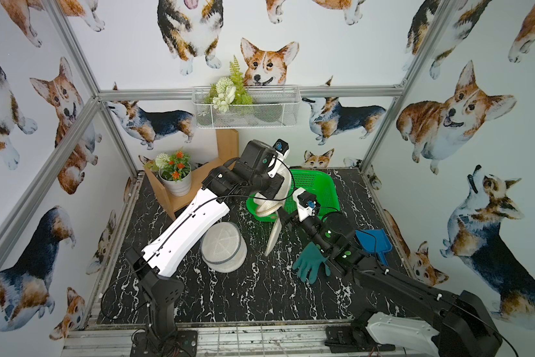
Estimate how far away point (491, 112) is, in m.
0.650
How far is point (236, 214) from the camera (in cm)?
107.0
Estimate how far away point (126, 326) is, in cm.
80.9
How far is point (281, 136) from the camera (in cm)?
114.3
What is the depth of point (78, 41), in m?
0.809
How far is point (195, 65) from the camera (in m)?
0.886
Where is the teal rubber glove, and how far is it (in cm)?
(308, 262), 90.9 cm
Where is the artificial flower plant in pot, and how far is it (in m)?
(174, 170), 0.942 m
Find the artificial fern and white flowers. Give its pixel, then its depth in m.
(226, 92), 0.809 m
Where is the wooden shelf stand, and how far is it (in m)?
(227, 150), 1.062 m
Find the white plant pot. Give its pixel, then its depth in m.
(178, 188), 0.989 m
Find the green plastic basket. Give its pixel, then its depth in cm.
(323, 187), 108.7 cm
